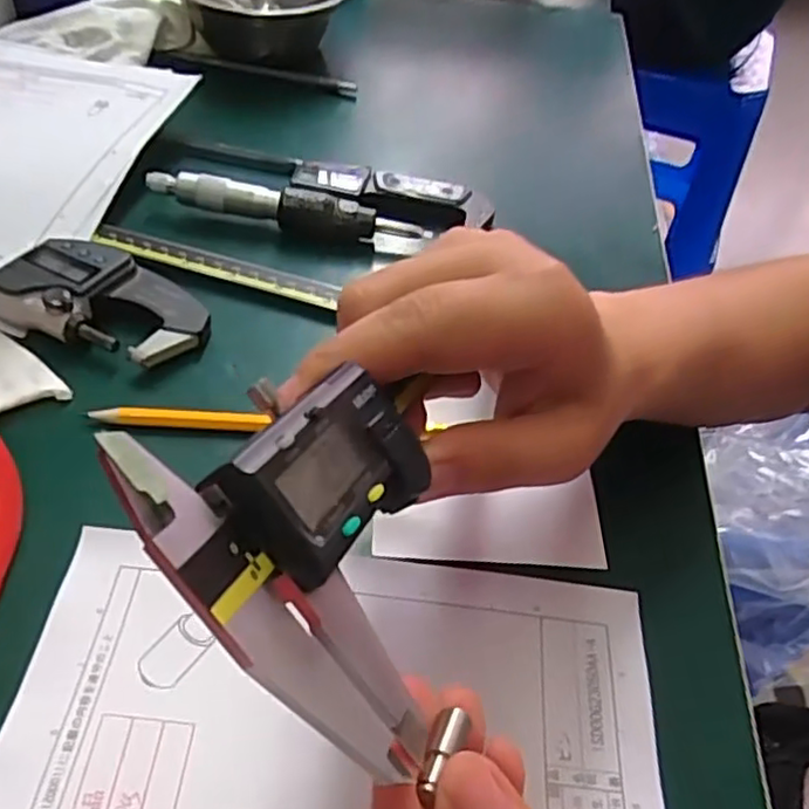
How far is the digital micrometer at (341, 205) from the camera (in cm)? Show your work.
Endpoints: (162, 170), (473, 227)
Physical size ≈ 17.4 cm
Size in the image = √((473 - 162)² + (227 - 170)²) = 316 px
Focal length ≈ 750 px
Depth = focal length · physical size / size in the image = 750 · 17.4 / 316 = 41.3 cm
